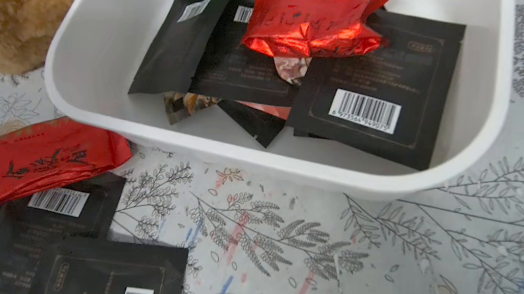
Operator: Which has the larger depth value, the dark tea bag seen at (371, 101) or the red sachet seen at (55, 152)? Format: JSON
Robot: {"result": "red sachet"}
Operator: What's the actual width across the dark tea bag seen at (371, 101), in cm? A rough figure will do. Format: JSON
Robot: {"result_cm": 8}
